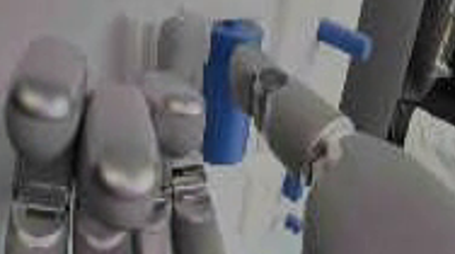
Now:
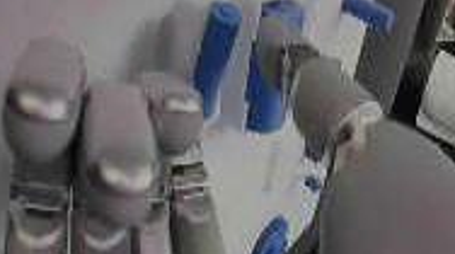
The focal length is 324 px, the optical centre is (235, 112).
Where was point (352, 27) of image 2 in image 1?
[333, 58]
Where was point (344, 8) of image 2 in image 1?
[320, 35]
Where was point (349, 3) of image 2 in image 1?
[325, 31]
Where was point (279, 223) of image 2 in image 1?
out of view
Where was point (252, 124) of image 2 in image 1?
[211, 154]
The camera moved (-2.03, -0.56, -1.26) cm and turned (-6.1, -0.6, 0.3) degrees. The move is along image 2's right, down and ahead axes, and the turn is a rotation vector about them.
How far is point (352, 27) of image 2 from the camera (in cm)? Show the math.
Same point in image 1: (333, 58)
Lens distortion: too large to triangulate
Estimated depth ≈ 29.5 cm
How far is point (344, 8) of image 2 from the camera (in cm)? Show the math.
Same point in image 1: (320, 35)
Lens distortion: too large to triangulate
Estimated depth ≈ 24.7 cm
